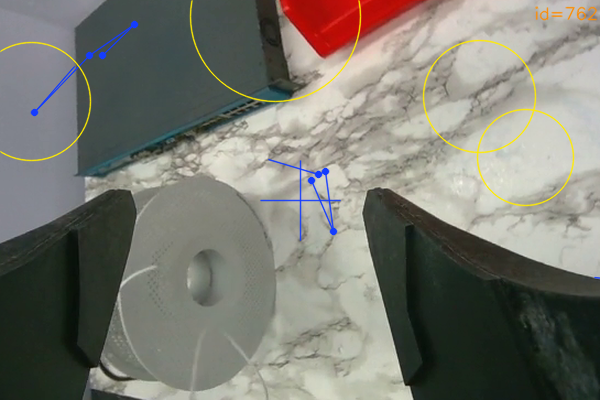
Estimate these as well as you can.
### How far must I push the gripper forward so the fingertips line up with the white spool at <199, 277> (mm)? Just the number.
104

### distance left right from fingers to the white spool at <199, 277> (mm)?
62 to the left

